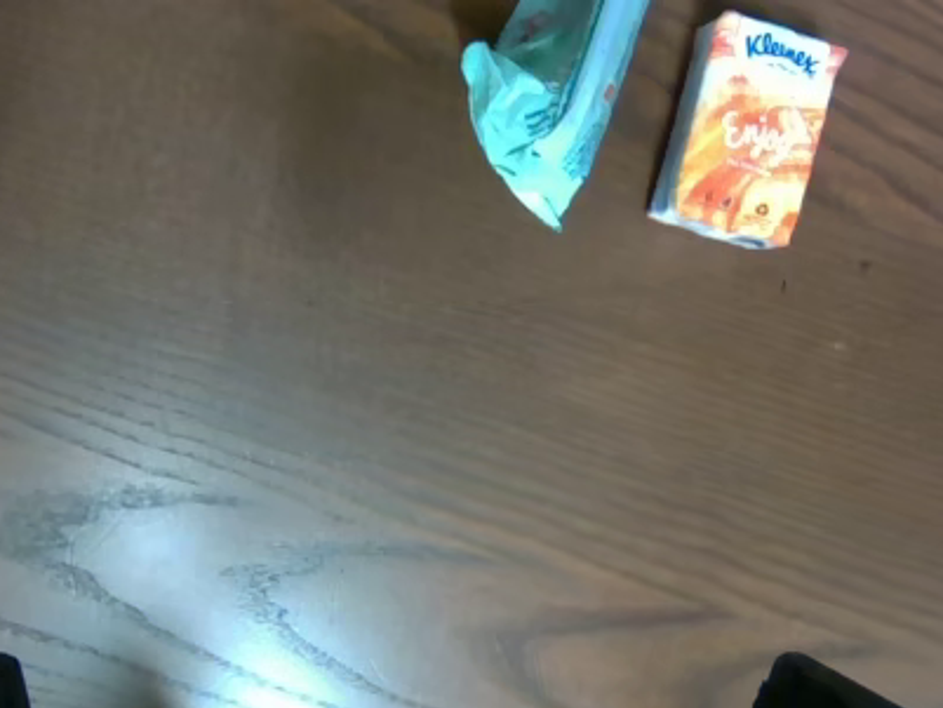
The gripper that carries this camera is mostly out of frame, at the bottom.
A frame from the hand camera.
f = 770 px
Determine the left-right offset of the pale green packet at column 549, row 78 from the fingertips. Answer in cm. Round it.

6 cm right.

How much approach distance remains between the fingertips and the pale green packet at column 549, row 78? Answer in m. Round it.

0.22 m in the pointing direction.

